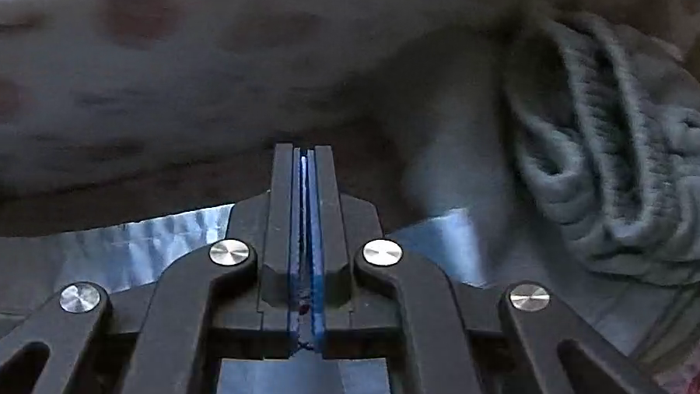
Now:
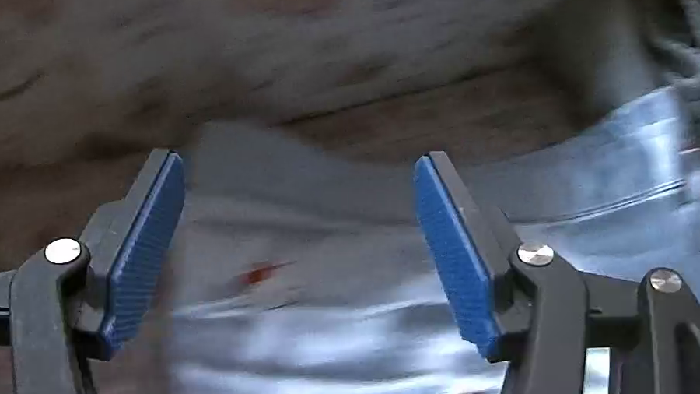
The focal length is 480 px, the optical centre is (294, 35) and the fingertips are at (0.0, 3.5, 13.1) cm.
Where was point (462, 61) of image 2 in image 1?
[258, 129]
